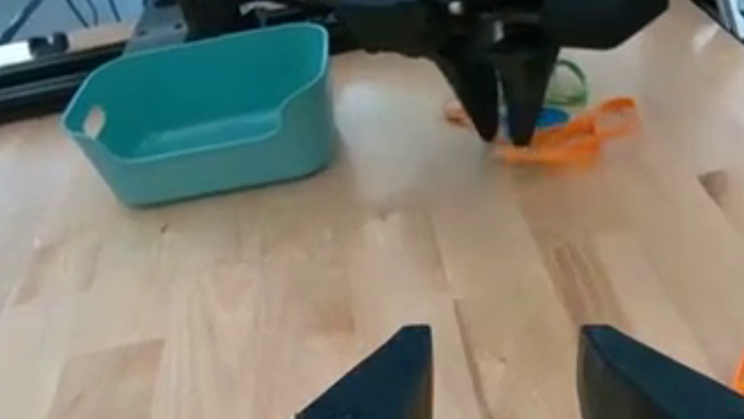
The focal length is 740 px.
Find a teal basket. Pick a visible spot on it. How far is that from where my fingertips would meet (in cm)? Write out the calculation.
Where the fingertips would meet: pixel (510, 370), depth: about 11.0 cm
Teal basket: pixel (197, 118), depth: about 49.4 cm
Forward = object depth - fingertip depth = 49.4 - 11.0 = 38.4 cm
Right of the fingertips: about -17.5 cm
Down from the fingertips: about -10.2 cm
Straight-line distance = sqrt(forward^2 + right^2 + down^2) = sqrt(38.4^2 + (-17.5)^2 + (-10.2)^2) = 43.4 cm
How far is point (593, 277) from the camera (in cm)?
34.0
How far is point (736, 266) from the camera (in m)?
0.33
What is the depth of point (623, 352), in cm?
9.5
